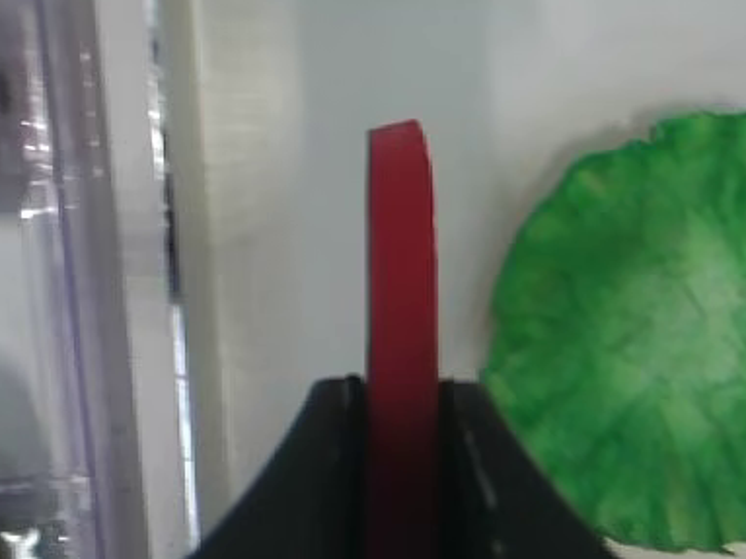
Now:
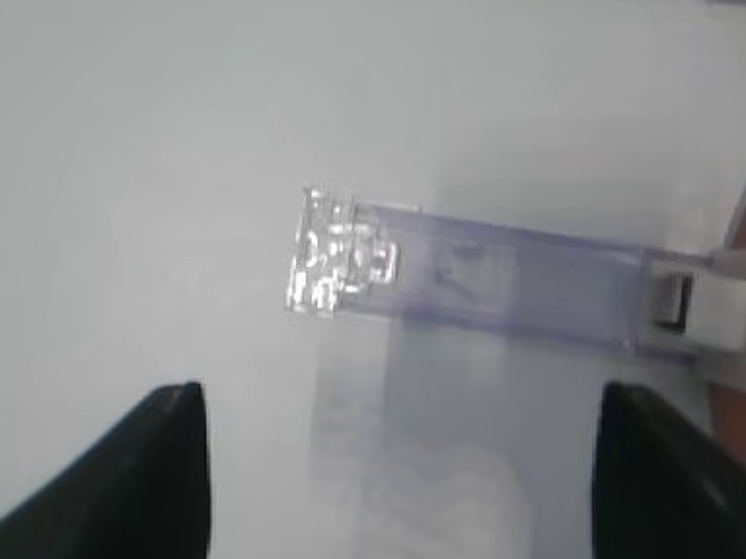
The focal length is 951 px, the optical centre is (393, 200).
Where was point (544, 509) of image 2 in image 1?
out of view
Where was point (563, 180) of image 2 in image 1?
out of view
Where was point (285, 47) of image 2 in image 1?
out of view
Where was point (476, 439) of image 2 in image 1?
out of view
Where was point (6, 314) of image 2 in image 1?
out of view
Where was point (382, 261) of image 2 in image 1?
out of view
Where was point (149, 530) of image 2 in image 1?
on the gripper
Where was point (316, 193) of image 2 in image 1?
out of view
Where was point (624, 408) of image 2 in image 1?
on the gripper
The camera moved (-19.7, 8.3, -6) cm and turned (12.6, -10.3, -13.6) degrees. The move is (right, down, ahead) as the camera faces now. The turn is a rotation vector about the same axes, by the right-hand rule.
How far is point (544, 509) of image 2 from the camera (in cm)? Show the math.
Same point in image 1: out of view, so can't triangulate
Depth ≈ 29.0 cm
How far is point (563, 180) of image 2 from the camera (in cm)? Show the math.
Same point in image 1: out of view, so can't triangulate
Depth ≈ 29.7 cm
